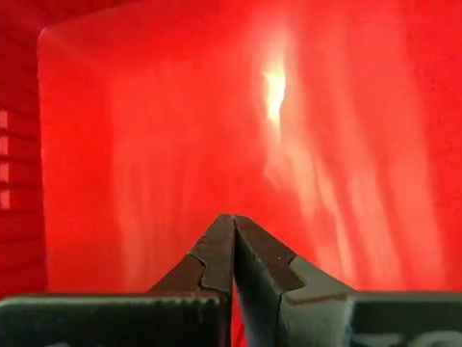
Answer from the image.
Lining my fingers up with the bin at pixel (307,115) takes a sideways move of 7 cm to the right.
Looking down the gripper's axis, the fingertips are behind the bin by 15 cm.
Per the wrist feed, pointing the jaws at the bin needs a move up.
